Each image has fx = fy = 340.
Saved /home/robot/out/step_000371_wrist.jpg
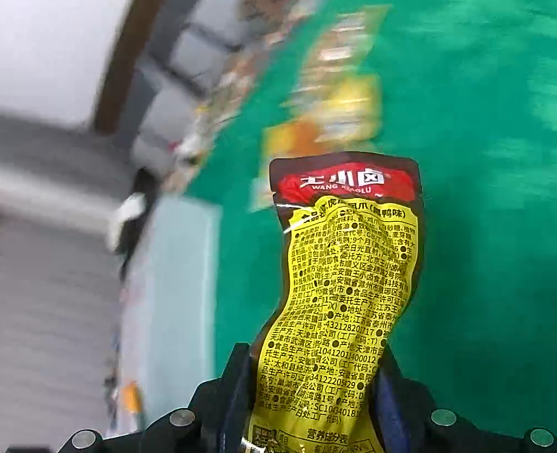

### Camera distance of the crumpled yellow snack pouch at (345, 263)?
110mm

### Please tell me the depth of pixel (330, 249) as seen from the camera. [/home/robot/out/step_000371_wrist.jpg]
115mm

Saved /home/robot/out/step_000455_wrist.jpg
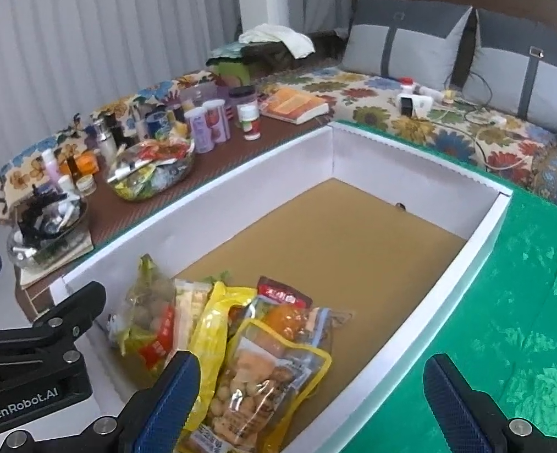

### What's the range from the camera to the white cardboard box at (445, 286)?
272mm

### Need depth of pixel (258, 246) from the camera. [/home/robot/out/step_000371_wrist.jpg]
439mm

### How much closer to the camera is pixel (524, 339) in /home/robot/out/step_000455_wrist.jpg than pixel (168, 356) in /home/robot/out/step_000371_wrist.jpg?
143mm

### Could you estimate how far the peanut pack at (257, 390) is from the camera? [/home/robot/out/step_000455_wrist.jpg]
291mm

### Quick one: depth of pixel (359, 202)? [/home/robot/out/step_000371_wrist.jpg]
124mm

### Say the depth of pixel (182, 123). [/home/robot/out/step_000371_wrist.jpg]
1552mm

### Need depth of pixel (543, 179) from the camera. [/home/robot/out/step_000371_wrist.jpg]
147mm

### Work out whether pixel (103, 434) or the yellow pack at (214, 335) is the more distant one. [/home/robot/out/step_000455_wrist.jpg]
the yellow pack at (214, 335)

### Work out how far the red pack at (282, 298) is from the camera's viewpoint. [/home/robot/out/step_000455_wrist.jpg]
357mm

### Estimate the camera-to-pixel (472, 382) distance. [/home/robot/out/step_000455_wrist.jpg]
282mm

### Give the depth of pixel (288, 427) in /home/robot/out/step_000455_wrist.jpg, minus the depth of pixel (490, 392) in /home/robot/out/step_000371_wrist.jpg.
143mm

